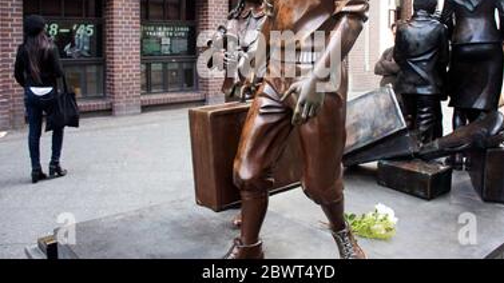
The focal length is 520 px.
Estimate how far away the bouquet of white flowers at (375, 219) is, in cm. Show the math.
Endpoints: (347, 221), (397, 221)
True size ≈ 31.7 cm
Size in the image = 397 - 347 = 50 px
Depth = focal length * true size / size in the image = 520 * 31.7 / 50 = 329.7 cm
